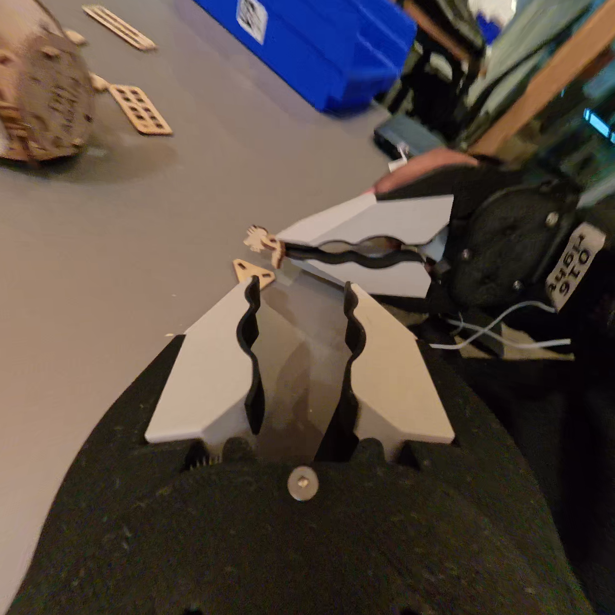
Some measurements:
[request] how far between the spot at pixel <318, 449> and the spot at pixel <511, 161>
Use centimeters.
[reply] 420.0
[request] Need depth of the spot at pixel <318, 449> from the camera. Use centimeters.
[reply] 14.3
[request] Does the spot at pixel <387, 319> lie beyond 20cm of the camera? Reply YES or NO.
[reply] NO
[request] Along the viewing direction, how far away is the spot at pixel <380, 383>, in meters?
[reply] 0.075
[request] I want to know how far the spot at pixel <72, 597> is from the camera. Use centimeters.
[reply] 3.8
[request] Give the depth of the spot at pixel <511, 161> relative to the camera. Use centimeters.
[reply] 306.6
